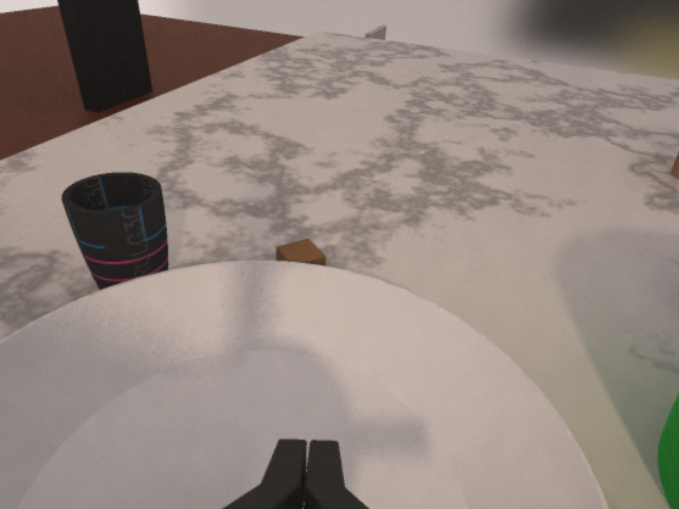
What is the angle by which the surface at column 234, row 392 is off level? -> 0°.
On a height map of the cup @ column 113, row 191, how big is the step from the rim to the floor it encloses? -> 2.7 inches.
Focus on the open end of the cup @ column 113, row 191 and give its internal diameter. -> 1.7 inches.
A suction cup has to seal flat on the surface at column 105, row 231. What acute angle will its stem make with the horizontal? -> 2°.
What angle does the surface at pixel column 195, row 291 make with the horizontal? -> 44°.
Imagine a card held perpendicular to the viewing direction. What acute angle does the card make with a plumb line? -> 34°.
